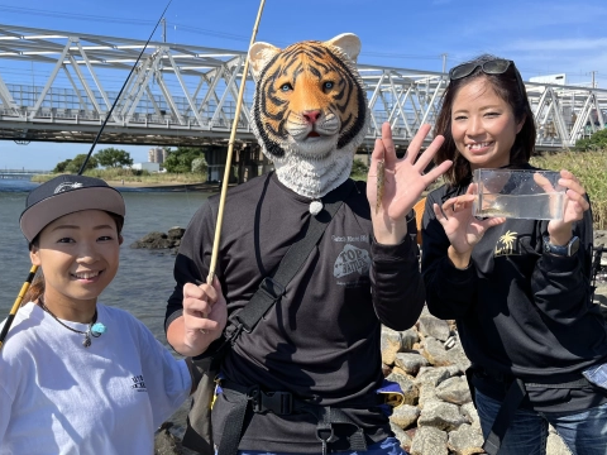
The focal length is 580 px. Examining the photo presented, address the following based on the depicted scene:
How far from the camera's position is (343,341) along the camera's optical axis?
6.65 feet

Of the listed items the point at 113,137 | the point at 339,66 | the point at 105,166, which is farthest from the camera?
the point at 105,166

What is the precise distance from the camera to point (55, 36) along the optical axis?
38613 mm

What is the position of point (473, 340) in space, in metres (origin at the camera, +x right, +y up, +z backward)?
(0.68, -0.45, -2.32)

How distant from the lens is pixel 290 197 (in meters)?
2.17

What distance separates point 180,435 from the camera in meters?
5.00

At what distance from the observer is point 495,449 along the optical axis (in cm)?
225

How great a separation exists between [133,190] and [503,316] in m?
48.0

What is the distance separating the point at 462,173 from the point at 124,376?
1545 millimetres

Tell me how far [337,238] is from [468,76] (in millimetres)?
876

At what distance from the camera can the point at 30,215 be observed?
1890mm

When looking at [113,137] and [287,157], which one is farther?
[113,137]

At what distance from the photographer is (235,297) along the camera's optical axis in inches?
81.9

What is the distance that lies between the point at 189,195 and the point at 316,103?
40689 mm

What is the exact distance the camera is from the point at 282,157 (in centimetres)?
230

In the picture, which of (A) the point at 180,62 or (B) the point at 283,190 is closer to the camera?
(B) the point at 283,190

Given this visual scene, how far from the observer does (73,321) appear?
6.43ft

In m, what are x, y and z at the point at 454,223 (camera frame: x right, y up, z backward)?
(0.54, 0.02, -2.07)

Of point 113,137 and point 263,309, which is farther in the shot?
point 113,137

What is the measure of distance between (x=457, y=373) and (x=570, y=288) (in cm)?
377

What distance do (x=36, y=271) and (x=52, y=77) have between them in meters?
38.8

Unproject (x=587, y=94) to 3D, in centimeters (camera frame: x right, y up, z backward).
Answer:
(2987, 1404, -6074)

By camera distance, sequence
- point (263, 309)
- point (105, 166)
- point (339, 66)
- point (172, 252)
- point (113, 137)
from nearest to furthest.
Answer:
point (263, 309) → point (339, 66) → point (172, 252) → point (113, 137) → point (105, 166)
